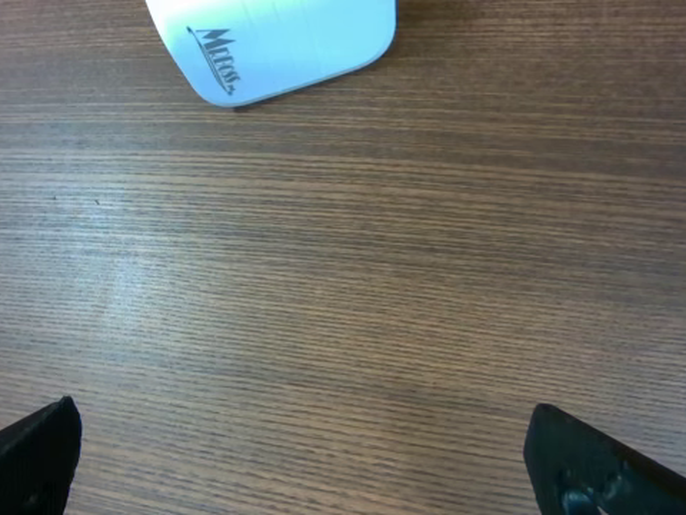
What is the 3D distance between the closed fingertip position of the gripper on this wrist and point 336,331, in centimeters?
10.2

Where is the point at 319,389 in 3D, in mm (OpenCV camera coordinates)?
(-10, 55, 193)

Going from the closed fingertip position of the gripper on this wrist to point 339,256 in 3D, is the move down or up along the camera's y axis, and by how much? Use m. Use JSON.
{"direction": "up", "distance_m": 0.035}

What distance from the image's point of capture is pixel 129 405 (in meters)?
0.200

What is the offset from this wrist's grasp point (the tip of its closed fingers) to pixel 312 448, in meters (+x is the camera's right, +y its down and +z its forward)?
(-0.004, 0.044, 0.096)

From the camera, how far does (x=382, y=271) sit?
0.651 feet

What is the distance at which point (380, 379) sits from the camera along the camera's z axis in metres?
0.192

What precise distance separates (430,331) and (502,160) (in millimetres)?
77

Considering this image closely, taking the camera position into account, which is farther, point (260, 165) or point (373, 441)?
point (260, 165)

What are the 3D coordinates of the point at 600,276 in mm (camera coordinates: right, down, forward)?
(101, 8, 190)

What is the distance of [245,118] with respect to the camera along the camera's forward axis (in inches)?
8.44

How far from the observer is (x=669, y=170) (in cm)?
19.4

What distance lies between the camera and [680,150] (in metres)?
0.195

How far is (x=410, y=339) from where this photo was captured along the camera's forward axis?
193 mm

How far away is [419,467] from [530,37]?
186 millimetres

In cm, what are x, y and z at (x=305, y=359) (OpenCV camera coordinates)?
(-1.6, 4.3, 19.6)

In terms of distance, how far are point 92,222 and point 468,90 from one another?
0.605 feet

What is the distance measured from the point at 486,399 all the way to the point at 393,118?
0.407 ft

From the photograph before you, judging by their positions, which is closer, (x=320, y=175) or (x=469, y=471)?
(x=469, y=471)

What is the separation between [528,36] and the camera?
0.207 meters

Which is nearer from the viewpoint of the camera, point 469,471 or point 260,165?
point 469,471

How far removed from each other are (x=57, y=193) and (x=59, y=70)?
6.7 centimetres

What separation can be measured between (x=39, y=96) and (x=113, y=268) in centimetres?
10.4

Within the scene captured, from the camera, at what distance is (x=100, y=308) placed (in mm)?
208

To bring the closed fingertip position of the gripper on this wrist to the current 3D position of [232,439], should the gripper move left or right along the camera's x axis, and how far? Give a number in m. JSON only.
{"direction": "left", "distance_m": 0.039}
